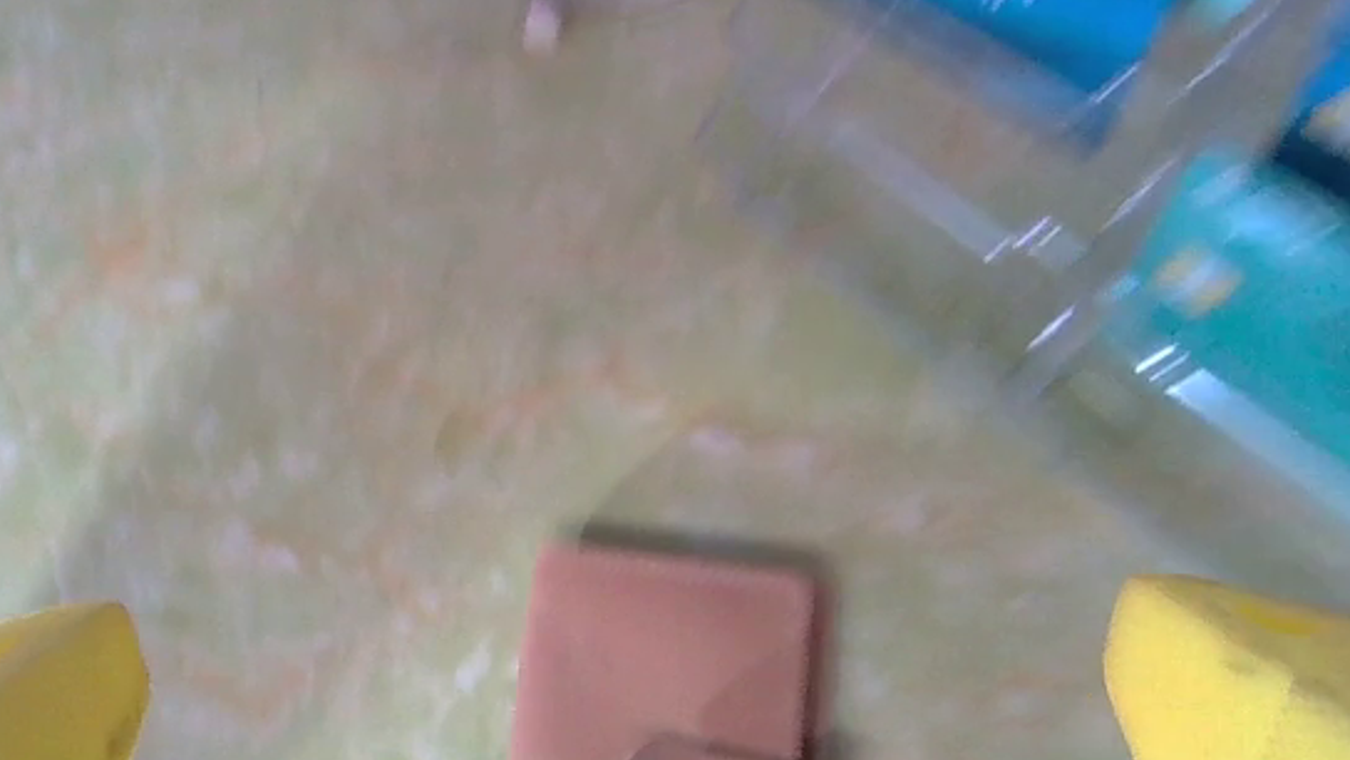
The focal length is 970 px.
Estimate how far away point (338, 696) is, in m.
0.287
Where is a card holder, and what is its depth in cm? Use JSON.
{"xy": [671, 706], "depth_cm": 23.6}
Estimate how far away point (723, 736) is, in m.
0.228
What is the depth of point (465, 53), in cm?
34.8
